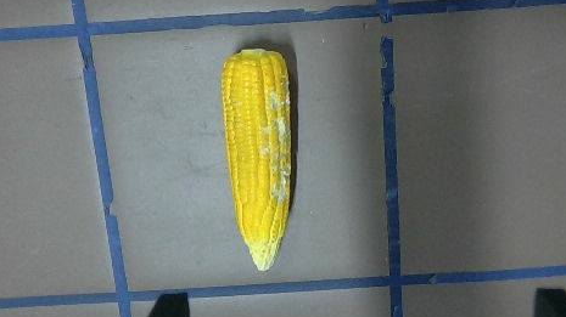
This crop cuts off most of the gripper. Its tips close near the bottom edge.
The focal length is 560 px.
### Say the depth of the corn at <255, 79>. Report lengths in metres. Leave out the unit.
0.410

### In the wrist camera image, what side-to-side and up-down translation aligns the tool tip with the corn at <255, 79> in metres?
left: 0.055, then up: 0.048

